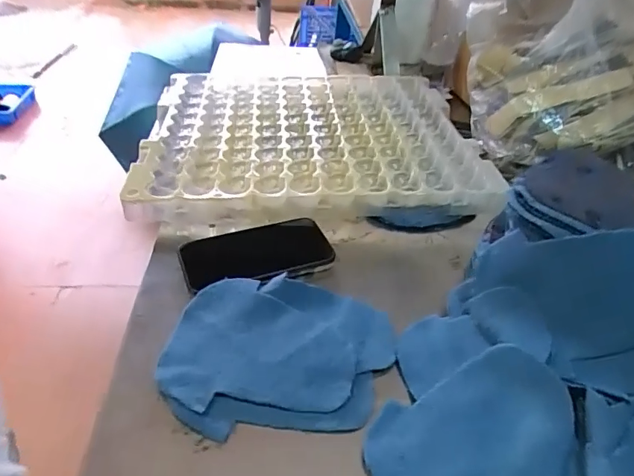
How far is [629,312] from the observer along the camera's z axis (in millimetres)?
356

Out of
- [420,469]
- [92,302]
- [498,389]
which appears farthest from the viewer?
[92,302]

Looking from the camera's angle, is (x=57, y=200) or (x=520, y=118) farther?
(x=57, y=200)

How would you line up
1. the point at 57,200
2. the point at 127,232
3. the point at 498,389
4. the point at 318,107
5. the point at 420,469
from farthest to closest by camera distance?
the point at 57,200 → the point at 127,232 → the point at 318,107 → the point at 498,389 → the point at 420,469

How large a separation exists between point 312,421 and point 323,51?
0.854m

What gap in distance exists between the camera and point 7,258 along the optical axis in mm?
1718

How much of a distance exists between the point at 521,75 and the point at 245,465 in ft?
1.853

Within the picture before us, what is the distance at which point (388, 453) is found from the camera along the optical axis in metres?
0.321

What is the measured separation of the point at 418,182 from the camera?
1.797 feet

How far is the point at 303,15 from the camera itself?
2.154 metres

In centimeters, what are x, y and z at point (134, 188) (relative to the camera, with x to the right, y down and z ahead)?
(-20.3, -5.6, 50.2)

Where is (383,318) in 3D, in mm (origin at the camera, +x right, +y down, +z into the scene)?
(61, 73, 420)

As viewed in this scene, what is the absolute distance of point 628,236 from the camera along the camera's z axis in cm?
35.6

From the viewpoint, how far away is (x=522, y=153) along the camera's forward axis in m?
0.594

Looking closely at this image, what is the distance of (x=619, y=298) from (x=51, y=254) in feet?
5.965

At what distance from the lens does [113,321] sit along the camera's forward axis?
4.744ft

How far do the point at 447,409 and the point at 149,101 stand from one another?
1615 millimetres

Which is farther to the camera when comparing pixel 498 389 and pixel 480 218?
pixel 480 218

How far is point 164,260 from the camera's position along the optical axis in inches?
17.79

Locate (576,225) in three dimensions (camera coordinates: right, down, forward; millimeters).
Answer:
(209, -10, 369)

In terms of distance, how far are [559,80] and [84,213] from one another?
1731mm

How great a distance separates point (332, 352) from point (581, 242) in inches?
8.54

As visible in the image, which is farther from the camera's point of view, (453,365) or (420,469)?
(453,365)
